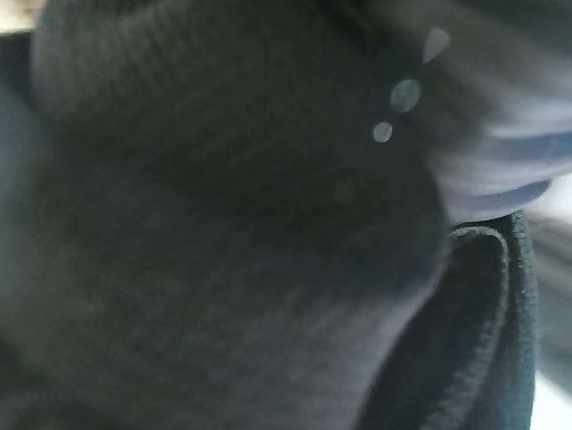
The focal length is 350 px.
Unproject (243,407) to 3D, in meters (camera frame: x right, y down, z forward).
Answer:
(-0.005, 0.024, 0.042)

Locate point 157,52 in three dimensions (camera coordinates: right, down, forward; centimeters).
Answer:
(-1.6, -2.1, 4.9)

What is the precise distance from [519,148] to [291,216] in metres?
0.051

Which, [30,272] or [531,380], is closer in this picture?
[30,272]

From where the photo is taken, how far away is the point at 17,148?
0.048m

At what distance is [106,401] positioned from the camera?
0.041m

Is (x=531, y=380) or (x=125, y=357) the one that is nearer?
(x=125, y=357)

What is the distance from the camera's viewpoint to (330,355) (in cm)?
4.5

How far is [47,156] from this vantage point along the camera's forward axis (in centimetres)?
4.7

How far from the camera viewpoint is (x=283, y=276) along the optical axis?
44 millimetres

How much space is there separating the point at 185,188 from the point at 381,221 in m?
0.029

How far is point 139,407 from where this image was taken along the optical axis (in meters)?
0.041

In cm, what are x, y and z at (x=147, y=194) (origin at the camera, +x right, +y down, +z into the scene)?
(-1.7, -0.2, 4.6)

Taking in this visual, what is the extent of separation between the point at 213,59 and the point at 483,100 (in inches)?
1.74

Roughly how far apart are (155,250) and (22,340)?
1.8 cm

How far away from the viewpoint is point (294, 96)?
49 mm

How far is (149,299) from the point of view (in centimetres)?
4.3

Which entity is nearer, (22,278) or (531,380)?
(22,278)

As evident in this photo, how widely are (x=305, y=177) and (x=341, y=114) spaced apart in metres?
0.011

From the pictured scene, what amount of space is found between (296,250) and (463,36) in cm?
3.7

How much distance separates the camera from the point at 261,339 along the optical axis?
0.043 m
